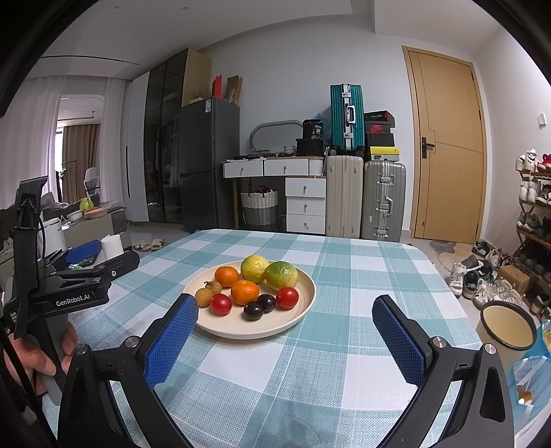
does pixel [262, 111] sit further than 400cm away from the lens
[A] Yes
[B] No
B
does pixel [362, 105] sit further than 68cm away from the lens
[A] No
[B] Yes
B
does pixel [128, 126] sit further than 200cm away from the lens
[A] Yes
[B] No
A
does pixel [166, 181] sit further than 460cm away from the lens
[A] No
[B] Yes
A
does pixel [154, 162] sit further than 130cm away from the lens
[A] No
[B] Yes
B
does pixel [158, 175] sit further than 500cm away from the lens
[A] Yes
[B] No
B
